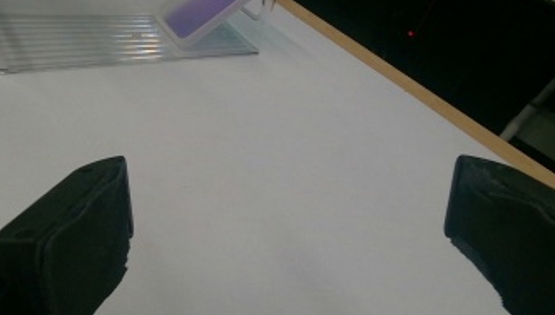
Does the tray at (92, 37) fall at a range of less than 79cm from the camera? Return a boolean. True
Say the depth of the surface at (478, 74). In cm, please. Approximately 151.5cm.
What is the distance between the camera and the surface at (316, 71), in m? Depth: 0.411m.
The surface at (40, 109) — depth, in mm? Around 237mm.
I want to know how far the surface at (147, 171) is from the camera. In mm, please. The camera is 228mm from the surface at (147, 171).
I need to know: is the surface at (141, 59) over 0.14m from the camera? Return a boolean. True
